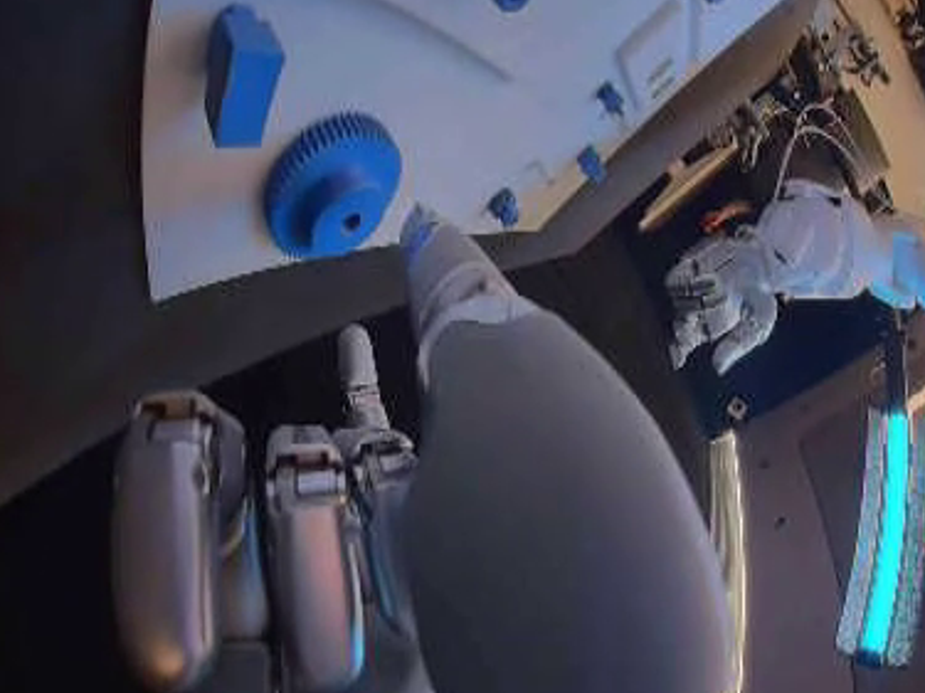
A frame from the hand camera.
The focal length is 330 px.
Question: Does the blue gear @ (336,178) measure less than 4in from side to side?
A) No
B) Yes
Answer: B

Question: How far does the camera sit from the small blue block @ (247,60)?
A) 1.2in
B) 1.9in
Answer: B

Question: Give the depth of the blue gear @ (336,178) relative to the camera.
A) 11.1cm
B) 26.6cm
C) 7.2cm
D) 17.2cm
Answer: A

